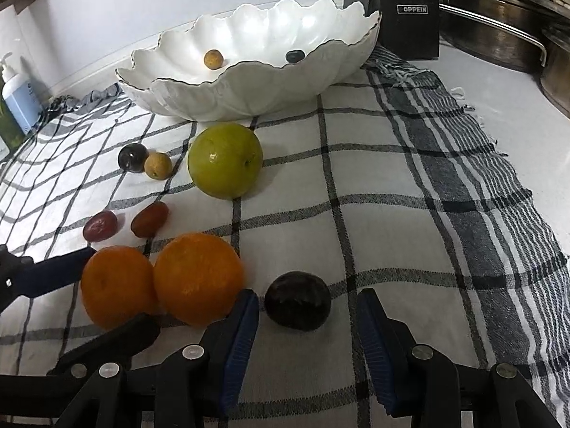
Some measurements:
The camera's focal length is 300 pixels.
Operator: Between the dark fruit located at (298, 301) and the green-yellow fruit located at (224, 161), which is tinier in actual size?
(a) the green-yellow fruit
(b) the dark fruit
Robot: b
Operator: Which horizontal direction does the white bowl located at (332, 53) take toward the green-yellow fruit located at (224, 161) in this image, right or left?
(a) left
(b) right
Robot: a
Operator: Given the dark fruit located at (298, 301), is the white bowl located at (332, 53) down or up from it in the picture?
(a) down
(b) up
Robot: b
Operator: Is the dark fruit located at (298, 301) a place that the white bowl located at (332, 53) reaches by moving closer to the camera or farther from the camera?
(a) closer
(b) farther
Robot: a
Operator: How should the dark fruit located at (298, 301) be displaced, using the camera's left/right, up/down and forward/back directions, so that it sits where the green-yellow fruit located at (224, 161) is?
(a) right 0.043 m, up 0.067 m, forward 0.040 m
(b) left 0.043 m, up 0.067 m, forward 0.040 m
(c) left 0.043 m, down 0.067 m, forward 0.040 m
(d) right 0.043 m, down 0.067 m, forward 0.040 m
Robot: b
